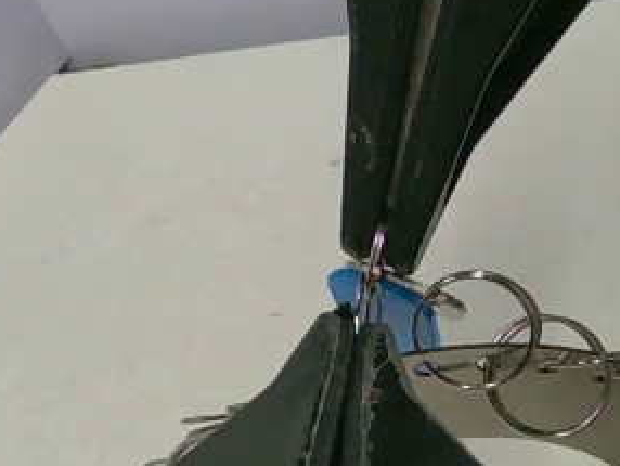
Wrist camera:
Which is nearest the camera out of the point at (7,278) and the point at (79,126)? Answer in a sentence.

Out of the point at (7,278) and the point at (79,126), closest to the camera is the point at (7,278).

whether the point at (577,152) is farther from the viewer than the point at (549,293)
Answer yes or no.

Yes

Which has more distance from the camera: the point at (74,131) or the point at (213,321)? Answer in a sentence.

Of the pair the point at (213,321) and the point at (74,131), the one farther out is the point at (74,131).

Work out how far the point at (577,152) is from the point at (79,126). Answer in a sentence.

Going straight from the point at (577,152) to the point at (79,126) covers 47 centimetres.

